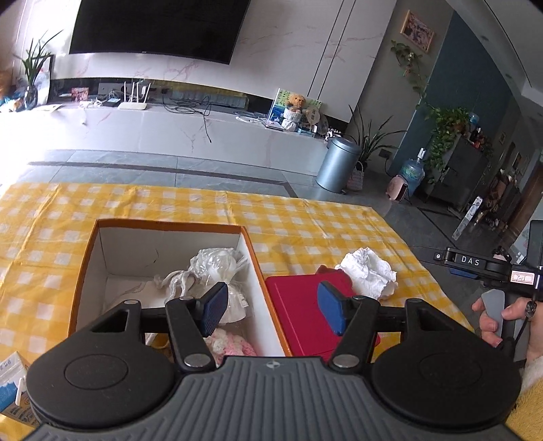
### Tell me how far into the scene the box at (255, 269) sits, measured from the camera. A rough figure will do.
~31 cm

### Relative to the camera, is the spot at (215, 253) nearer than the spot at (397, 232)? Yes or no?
yes

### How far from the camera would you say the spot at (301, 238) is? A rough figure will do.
~59 cm

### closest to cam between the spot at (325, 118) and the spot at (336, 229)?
the spot at (336, 229)

